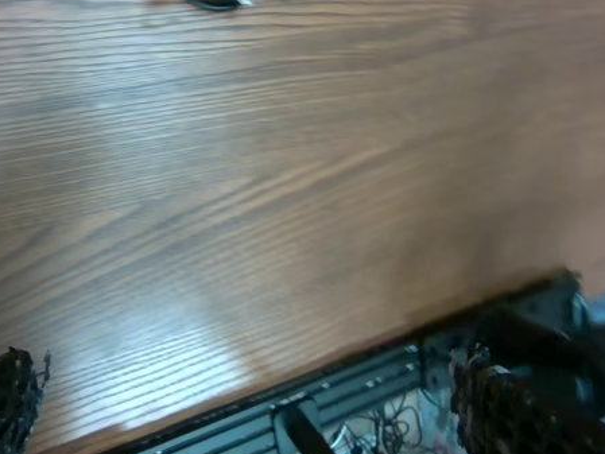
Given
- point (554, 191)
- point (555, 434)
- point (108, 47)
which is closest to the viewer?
point (555, 434)

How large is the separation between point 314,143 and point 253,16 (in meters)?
0.118

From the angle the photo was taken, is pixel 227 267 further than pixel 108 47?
Yes

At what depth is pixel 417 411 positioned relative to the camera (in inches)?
19.52

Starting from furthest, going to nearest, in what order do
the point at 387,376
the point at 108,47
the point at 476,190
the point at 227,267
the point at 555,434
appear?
the point at 476,190 > the point at 387,376 > the point at 227,267 > the point at 108,47 > the point at 555,434

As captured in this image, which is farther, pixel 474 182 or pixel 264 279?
pixel 474 182

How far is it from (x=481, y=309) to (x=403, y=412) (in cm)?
14.6

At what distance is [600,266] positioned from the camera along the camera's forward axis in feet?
2.039

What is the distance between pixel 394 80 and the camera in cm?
42.5

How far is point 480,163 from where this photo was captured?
0.493 meters

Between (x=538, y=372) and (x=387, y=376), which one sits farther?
(x=387, y=376)

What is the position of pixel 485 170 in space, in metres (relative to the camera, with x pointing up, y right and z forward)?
(0.062, 0.197, 0.499)

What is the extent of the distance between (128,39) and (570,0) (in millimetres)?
476

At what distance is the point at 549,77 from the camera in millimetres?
514

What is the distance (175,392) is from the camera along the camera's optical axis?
38.5 cm

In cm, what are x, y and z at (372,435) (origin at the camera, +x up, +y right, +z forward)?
(-22.0, 7.2, 47.3)

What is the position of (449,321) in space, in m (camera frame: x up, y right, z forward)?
(-0.104, 0.160, 0.503)

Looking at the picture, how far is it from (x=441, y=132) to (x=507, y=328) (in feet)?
0.673

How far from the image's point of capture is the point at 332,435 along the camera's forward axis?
1.463 ft

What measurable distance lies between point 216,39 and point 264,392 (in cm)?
32.2

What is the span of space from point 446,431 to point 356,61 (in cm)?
41.9

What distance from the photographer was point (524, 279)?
0.561 meters

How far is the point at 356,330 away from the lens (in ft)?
1.514
